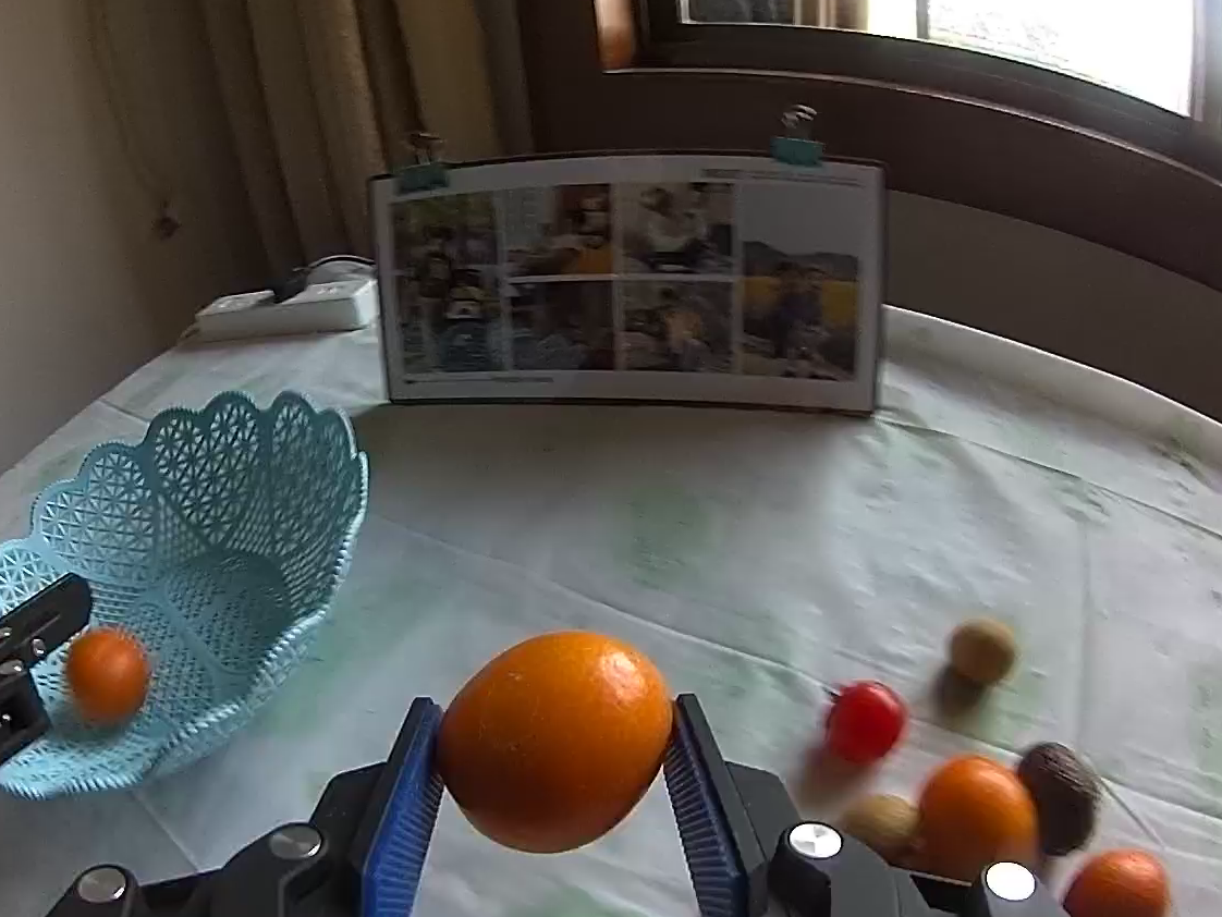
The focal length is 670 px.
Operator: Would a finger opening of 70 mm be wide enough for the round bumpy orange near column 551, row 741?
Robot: Yes
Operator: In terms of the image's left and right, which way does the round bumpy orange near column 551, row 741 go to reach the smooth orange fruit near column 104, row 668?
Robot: left
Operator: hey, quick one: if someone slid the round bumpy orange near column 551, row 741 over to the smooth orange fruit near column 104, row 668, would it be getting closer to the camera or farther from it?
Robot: farther
